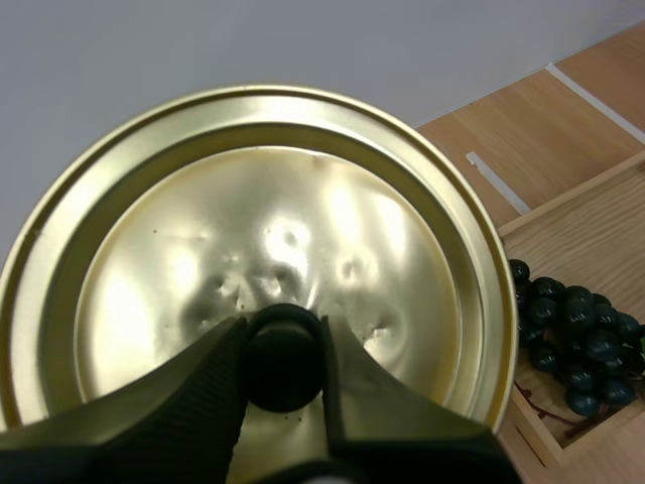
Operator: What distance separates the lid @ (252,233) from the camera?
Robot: 17 centimeters
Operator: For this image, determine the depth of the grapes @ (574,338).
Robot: 26 centimeters
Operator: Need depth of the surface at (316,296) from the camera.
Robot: 16 centimeters
